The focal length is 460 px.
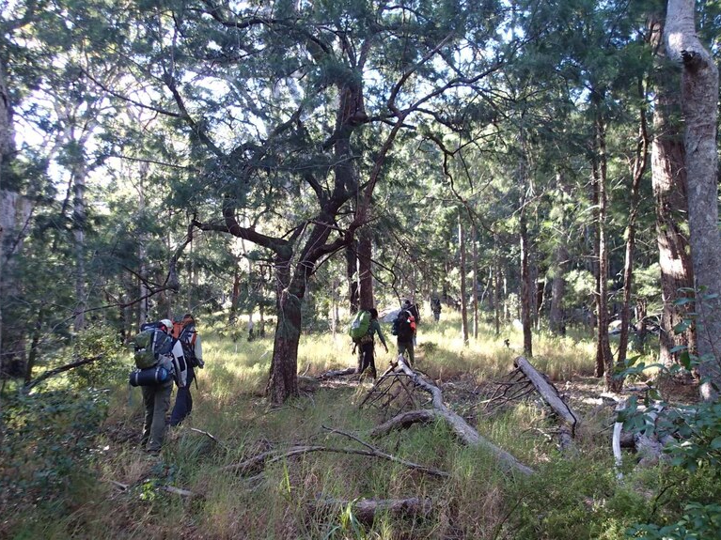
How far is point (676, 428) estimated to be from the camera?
258cm

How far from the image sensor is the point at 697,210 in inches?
195

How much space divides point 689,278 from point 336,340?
948 centimetres

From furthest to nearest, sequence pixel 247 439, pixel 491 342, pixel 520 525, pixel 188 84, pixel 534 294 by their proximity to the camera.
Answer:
pixel 534 294, pixel 491 342, pixel 188 84, pixel 247 439, pixel 520 525

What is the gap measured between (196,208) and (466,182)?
702cm

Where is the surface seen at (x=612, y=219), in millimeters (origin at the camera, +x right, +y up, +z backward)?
(5265, 1060, -9526)

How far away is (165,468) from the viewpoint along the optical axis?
4523 mm

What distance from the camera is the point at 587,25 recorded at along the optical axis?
612 centimetres

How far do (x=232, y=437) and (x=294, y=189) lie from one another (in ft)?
12.4

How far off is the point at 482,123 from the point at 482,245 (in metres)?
16.8

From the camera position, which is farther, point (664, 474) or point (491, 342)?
point (491, 342)

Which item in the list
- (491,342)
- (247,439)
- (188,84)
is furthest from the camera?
(491,342)

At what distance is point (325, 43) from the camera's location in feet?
23.5

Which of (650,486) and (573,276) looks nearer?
(650,486)

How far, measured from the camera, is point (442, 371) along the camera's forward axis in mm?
10373

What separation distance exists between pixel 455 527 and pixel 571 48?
19.4 feet

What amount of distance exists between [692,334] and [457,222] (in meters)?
7.23

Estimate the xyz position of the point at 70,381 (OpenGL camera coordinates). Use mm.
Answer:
(-4144, -1603, -6718)

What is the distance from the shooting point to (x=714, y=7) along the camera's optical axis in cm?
697

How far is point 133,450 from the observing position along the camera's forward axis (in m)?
5.21

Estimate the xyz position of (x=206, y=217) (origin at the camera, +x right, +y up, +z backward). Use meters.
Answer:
(-2.54, 0.87, -7.68)

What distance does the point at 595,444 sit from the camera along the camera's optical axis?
4833mm

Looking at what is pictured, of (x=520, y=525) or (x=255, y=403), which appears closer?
(x=520, y=525)
